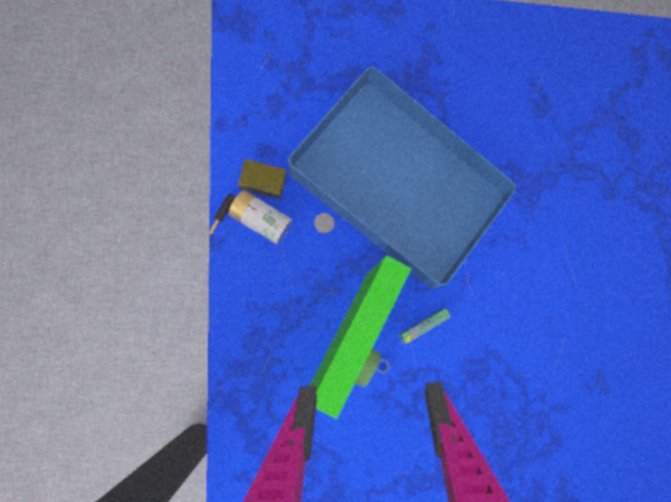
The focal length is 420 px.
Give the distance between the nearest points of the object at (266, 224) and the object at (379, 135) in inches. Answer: 1.7 inches
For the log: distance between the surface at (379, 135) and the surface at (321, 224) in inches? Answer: 5.3 inches
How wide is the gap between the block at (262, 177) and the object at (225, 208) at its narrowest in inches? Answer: 0.4 inches
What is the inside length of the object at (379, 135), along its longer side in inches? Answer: 8.8 inches
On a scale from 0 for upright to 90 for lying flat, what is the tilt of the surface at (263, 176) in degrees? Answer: 90°
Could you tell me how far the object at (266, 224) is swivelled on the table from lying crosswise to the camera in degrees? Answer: 31°
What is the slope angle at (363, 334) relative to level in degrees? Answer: 0°
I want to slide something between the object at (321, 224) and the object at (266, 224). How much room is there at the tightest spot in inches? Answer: 1.1 inches
